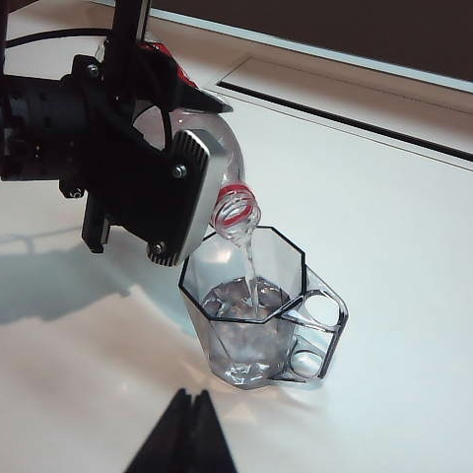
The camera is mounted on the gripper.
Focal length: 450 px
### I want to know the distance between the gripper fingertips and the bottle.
16.5 cm

